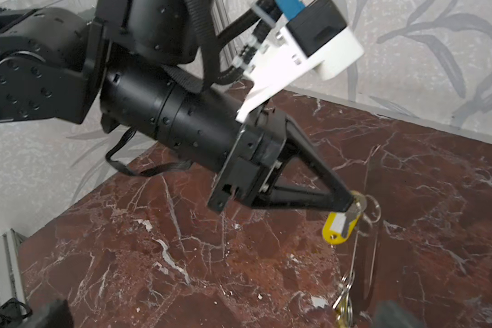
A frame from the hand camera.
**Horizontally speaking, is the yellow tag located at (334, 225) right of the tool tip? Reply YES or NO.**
YES

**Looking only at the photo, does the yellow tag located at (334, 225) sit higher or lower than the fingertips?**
higher

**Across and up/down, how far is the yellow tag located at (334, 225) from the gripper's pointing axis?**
right by 9.9 cm and down by 8.8 cm

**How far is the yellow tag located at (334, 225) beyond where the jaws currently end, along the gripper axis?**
13.4 cm

